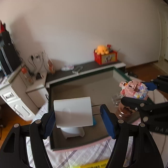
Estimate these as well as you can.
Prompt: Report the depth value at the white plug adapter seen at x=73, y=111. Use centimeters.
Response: 9.5 cm

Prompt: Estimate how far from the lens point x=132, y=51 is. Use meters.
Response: 1.397 m

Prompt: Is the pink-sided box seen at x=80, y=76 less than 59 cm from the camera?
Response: yes

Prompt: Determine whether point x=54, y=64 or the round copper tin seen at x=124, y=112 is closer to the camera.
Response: the round copper tin seen at x=124, y=112

